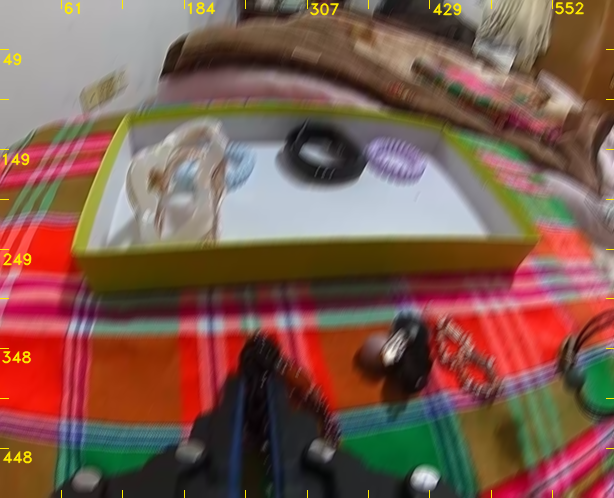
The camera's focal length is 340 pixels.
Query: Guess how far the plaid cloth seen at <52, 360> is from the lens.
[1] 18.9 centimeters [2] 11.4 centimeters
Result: 2
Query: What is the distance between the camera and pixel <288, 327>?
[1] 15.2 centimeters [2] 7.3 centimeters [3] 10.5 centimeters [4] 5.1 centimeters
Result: 1
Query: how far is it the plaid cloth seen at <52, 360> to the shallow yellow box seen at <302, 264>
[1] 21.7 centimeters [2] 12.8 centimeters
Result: 2
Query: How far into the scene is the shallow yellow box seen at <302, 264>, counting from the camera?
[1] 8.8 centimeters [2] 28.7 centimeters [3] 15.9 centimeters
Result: 3
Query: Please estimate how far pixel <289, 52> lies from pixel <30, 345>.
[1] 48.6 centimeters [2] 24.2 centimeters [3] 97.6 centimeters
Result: 1
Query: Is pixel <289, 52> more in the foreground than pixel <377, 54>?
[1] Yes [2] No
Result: 1
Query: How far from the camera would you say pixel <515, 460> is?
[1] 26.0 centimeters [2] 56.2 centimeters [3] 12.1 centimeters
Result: 3
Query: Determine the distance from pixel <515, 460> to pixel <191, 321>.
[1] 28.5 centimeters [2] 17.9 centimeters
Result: 2
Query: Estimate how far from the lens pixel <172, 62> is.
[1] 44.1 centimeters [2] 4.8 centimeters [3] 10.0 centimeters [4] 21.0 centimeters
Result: 1
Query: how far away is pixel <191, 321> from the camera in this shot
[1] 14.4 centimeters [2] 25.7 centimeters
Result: 1
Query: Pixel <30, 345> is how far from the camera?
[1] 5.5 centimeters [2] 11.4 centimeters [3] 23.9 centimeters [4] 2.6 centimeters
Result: 2
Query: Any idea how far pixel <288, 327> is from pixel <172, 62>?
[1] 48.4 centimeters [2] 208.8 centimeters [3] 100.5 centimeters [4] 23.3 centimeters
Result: 1
